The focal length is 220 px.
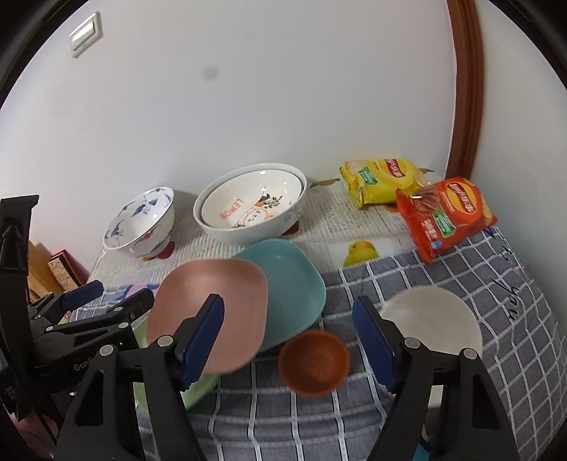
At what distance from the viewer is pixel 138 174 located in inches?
15.63

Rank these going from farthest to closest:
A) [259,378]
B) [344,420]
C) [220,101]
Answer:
[220,101]
[259,378]
[344,420]

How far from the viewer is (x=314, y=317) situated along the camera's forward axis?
0.743ft

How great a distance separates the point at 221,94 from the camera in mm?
328

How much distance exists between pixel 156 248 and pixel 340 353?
0.36 metres

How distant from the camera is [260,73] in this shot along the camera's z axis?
310 mm

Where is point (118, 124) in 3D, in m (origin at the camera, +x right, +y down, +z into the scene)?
(-0.363, -0.250, 0.310)

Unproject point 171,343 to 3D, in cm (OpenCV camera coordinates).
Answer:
(-4.5, 3.9, 6.9)

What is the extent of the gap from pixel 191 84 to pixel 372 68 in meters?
0.35

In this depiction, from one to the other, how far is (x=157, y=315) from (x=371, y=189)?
0.37 metres

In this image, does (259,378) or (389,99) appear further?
(389,99)

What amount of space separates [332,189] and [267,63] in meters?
0.29

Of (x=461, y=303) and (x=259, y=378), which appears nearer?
(x=461, y=303)

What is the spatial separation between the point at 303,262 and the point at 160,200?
35.4cm

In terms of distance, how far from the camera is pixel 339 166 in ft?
1.50

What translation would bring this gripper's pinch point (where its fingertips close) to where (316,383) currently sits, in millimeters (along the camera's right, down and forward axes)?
(27, 106, 57)

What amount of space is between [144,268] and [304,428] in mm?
389

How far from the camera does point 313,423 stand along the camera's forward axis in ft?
0.52

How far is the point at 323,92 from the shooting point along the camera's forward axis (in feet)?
1.14

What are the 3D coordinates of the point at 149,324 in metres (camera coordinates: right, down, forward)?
(-0.161, 0.095, 0.201)

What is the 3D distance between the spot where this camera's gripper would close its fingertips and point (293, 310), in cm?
14.3

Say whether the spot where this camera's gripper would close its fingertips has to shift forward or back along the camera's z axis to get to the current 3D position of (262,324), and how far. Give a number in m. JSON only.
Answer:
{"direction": "forward", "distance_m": 0.071}

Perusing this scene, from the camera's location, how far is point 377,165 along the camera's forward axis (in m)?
0.38

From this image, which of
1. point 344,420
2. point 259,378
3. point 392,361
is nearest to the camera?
point 392,361

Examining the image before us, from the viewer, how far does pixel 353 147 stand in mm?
432

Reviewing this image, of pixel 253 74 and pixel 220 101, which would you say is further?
pixel 220 101

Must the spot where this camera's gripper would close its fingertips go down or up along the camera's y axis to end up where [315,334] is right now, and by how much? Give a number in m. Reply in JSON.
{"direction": "down", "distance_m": 0.061}
